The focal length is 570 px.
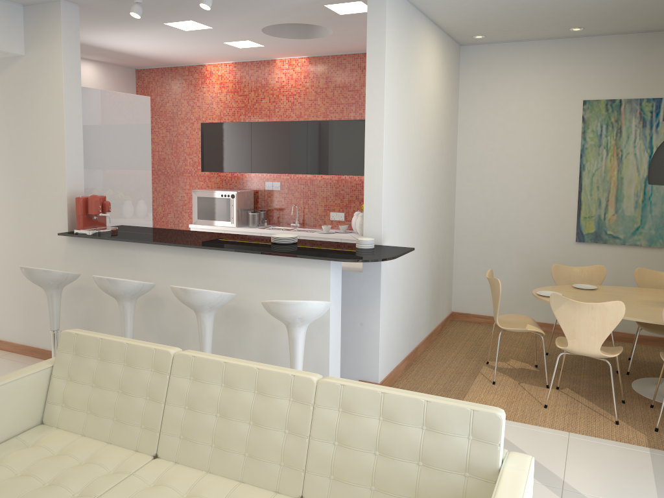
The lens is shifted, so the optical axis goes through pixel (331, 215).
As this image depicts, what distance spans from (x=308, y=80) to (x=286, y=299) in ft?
13.1

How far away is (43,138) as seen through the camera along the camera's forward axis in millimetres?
5086

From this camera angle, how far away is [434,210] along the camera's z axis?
588 cm

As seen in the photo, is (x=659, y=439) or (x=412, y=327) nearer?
(x=659, y=439)

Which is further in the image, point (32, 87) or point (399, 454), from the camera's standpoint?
point (32, 87)

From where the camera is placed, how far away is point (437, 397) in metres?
2.31

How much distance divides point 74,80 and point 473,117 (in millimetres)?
4158

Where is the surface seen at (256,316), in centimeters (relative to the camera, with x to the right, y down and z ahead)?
(-56, 75, 428)

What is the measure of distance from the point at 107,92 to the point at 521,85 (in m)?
4.32

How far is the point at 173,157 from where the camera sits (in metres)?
8.41

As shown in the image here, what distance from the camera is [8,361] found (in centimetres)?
524

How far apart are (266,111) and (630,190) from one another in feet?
14.7

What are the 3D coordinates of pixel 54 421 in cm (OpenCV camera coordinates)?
(-146, 109, 302)

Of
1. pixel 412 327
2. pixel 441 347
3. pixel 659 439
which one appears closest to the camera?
pixel 659 439

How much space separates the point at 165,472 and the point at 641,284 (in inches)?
182

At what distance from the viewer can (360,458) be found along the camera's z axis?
7.66 feet

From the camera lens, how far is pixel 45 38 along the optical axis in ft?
16.3

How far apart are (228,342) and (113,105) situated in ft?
9.09

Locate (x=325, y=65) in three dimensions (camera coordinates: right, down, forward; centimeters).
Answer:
(-9, -190, 727)

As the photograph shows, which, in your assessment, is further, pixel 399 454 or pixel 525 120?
pixel 525 120

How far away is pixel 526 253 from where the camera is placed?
21.0 ft

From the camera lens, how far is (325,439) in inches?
95.0

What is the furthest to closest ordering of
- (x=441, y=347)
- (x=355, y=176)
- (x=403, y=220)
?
1. (x=355, y=176)
2. (x=441, y=347)
3. (x=403, y=220)
